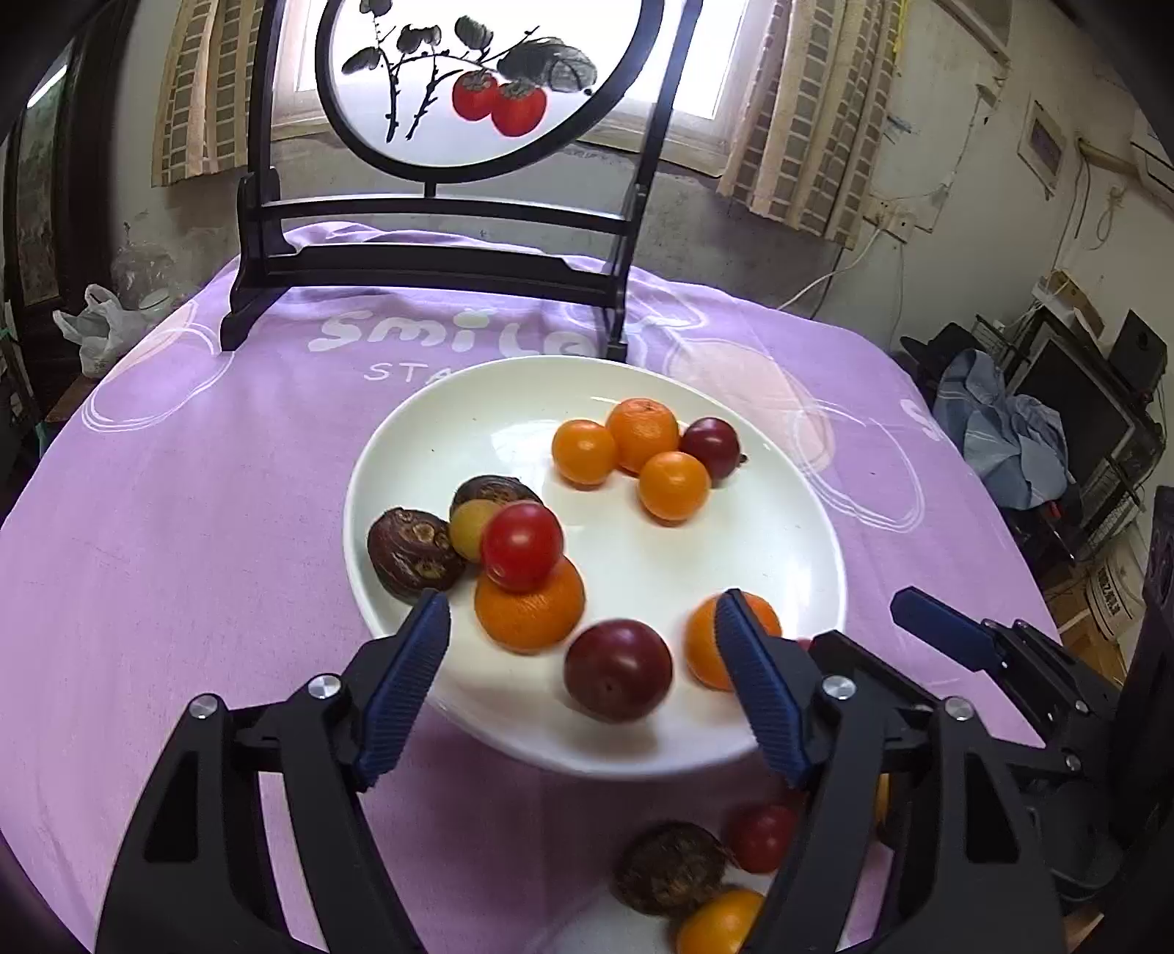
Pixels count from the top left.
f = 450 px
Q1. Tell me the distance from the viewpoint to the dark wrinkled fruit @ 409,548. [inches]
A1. 6.6 in or so.

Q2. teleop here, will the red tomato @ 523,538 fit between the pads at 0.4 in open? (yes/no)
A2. no

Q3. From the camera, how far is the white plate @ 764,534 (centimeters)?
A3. I'd say 25.4 cm.

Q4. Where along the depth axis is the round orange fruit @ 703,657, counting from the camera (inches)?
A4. It's 6.7 in away.

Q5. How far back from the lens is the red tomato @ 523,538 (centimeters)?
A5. About 14.9 cm from the camera.

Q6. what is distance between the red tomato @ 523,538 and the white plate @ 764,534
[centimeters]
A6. Roughly 16.7 cm in a straight line.

